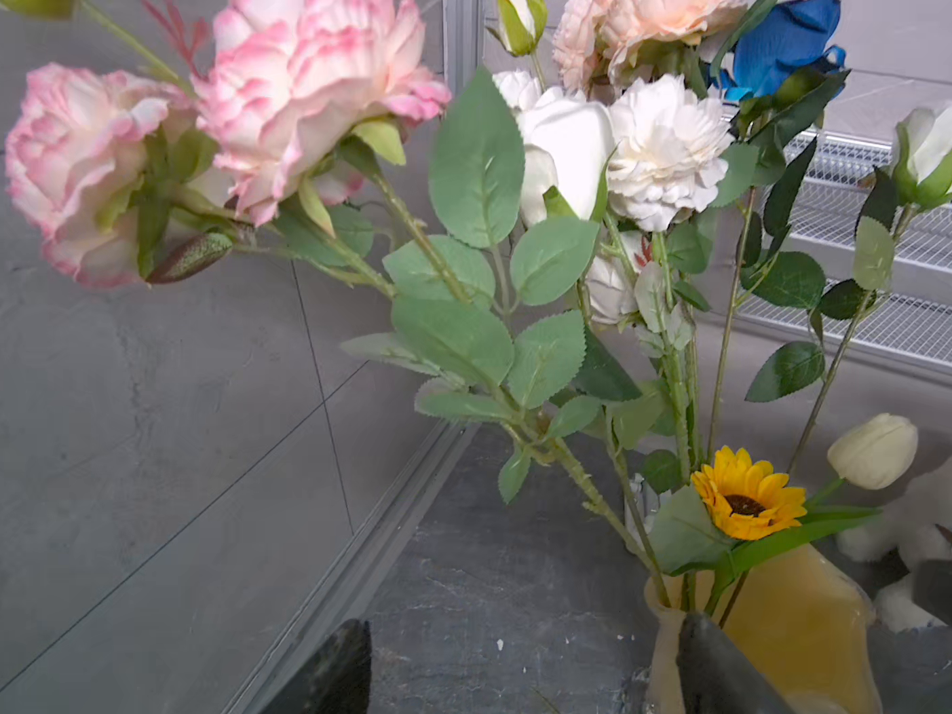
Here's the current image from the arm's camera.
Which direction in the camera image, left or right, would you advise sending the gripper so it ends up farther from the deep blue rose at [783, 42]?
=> Left
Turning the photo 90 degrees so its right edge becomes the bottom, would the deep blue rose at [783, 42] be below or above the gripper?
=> Below
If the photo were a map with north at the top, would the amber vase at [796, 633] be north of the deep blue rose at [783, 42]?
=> No
